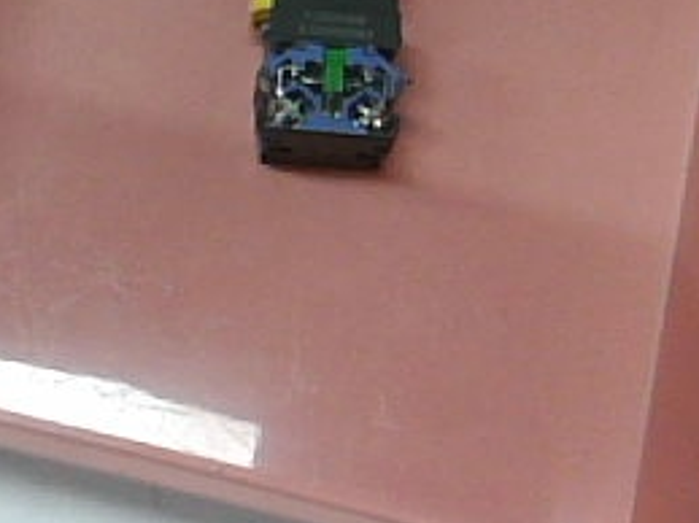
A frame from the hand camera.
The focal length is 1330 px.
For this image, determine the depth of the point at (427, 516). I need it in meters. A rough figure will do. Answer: Estimated at 0.34 m.
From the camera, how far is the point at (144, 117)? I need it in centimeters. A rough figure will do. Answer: Close to 35 cm.
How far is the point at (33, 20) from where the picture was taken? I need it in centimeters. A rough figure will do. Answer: I'd estimate 35 cm.
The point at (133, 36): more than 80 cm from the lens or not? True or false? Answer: False
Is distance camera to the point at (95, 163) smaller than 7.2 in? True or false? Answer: False
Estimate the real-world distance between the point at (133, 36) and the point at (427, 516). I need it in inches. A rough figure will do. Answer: The distance is about 6 in.
